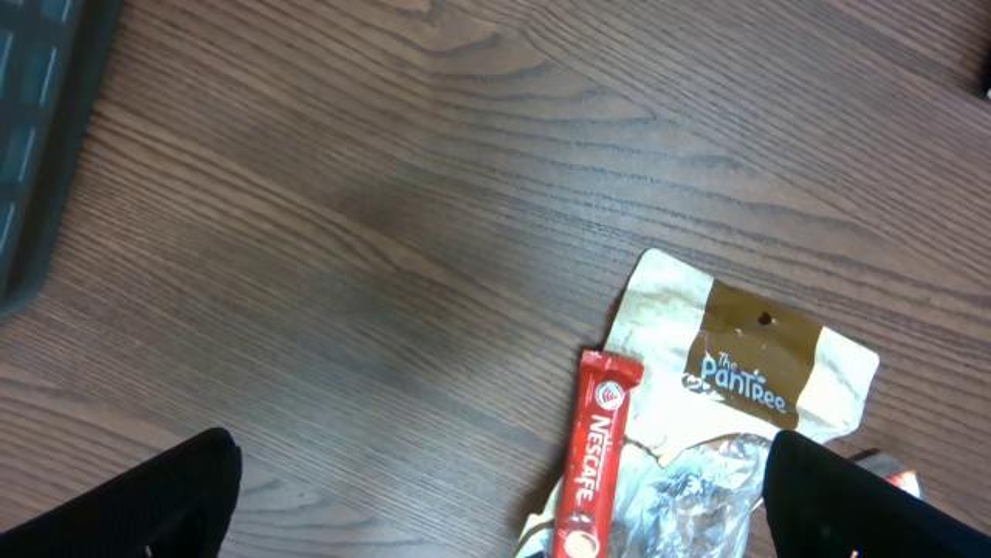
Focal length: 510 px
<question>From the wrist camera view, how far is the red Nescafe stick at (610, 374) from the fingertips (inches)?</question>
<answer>Looks like 7.5 in.</answer>
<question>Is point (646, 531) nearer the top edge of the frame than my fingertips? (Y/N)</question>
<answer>N.</answer>
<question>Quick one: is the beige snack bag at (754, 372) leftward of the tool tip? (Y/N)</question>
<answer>N</answer>
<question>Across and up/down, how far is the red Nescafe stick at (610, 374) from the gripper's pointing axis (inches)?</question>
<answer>Shift 2.4 in to the right and 3.7 in down.</answer>
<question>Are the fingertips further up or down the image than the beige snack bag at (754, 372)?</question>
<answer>In the image, the fingertips appear further down.</answer>
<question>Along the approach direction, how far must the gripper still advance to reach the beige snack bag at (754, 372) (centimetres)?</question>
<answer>Looks like 15.6 cm.</answer>
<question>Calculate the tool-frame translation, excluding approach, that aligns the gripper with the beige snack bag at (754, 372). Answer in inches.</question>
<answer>The alignment correction needed for the beige snack bag at (754, 372) in the gripper's frame is 5.6 in to the right and 3.8 in down.</answer>
